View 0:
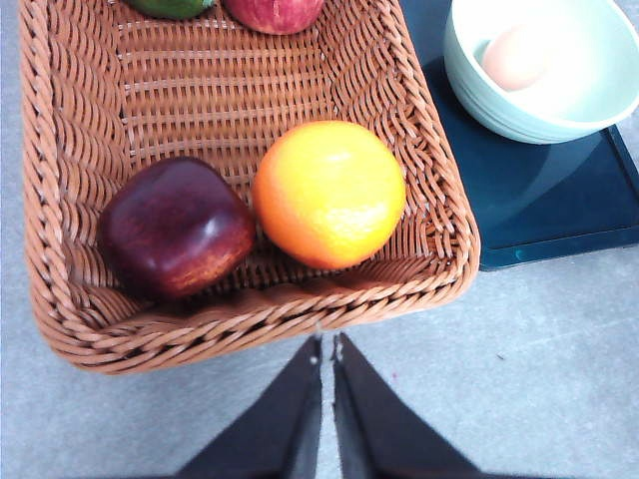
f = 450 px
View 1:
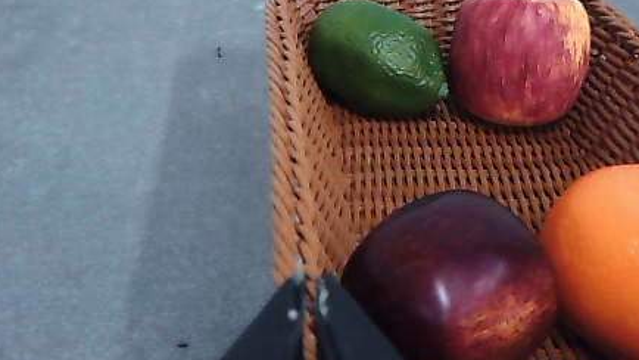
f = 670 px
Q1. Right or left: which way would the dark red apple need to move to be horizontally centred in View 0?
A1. right

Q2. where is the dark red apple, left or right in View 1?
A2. right

